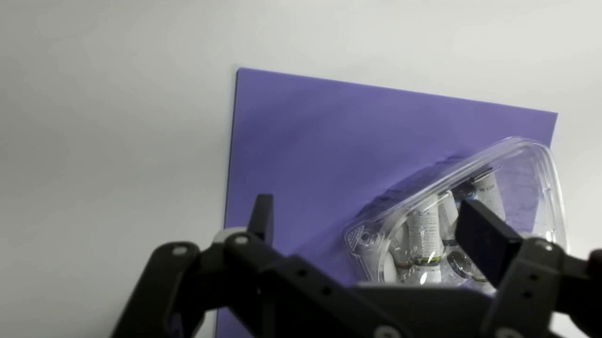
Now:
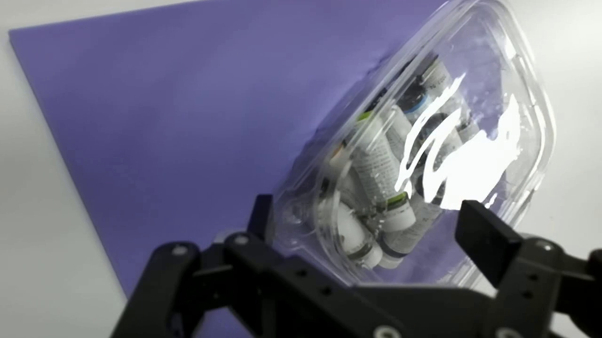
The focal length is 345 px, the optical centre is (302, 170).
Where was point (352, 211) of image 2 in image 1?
[393, 258]
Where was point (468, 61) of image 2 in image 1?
[511, 180]
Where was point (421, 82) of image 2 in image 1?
[472, 182]
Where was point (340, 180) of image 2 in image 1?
[394, 229]
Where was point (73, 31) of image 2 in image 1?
[270, 79]
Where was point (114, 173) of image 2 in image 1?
[253, 170]
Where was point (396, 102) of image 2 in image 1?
[450, 189]
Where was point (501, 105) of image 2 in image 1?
[532, 223]
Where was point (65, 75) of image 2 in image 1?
[255, 102]
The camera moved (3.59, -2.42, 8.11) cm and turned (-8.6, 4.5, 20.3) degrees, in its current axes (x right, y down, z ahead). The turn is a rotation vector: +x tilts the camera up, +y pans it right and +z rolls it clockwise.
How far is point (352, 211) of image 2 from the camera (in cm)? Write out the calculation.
Same point in image 1: (393, 258)
Lens distortion: small
Corrected for the turn = (393, 258) rotated by (8.6, -4.5, -20.3) degrees = (378, 174)
Disparity in y = 174 - 211 = -37 px
Pixels from centre = 174 - 170 = 4 px
Depth = (focal length * move down - pixels from centre * move ahead) / disparity = (345 * (-2.42) - 4 * 8.11) / (-37) = (-834.9 - 32.44) / (-37) = -867.34 / (-37) = 23.4 cm
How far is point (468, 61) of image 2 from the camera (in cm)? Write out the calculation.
Same point in image 1: (511, 180)
Lens distortion: small
Corrected for the turn = (511, 180) rotated by (8.6, -4.5, -20.3) degrees = (462, 62)
Disparity in x = 462 - 468 = -6 px, too small to triangulate
Estimated depth ≈ 27.4 cm
